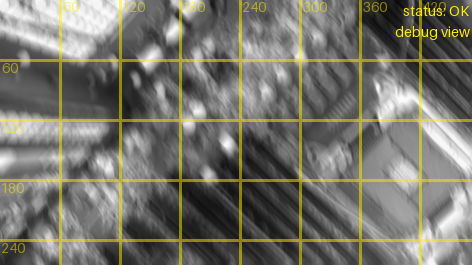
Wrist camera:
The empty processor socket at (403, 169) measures 5.7 centimetres across.
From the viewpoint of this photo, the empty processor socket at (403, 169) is 21.2 centimetres away.
